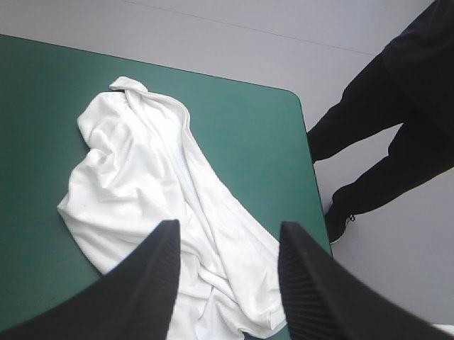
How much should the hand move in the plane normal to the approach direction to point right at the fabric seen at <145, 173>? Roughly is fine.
left: 13 centimetres; down: 15 centimetres
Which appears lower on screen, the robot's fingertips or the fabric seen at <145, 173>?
the robot's fingertips
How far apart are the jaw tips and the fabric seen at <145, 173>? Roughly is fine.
43 centimetres
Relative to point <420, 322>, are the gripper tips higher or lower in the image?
higher
